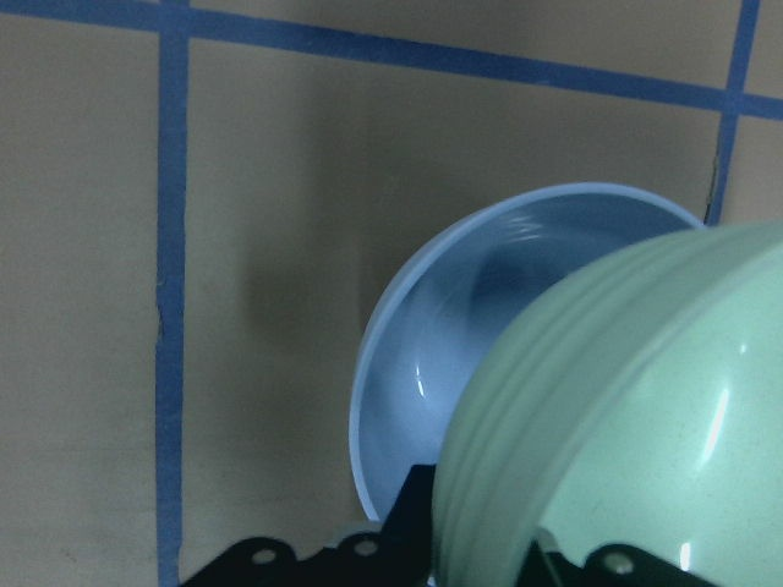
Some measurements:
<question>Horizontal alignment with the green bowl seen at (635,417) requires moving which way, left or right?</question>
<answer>Right.</answer>
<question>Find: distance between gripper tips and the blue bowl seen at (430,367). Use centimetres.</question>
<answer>7.9 cm.</answer>
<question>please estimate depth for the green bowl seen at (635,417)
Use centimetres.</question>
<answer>17.2 cm.</answer>
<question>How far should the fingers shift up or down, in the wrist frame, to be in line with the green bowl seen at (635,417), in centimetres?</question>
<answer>Up 1.9 cm.</answer>
